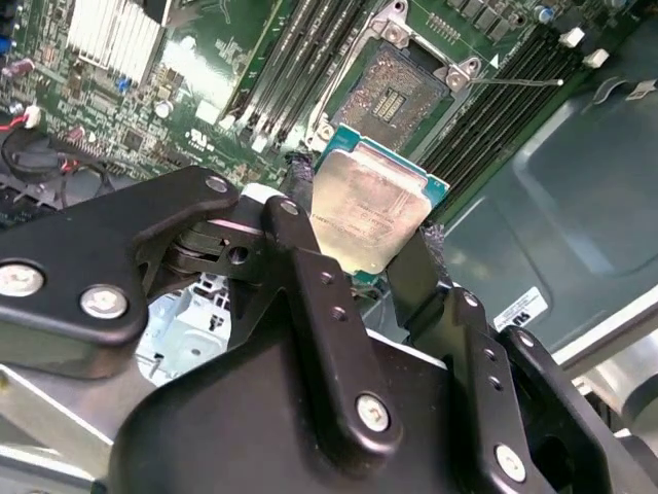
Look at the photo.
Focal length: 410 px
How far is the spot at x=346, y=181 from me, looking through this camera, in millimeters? 138
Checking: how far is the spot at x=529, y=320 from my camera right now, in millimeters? 202
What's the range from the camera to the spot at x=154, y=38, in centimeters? 23.2
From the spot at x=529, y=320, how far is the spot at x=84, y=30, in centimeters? 29.0
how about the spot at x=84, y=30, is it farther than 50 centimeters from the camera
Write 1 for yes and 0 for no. 0
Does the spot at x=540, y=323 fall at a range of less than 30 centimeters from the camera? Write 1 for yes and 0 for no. 1
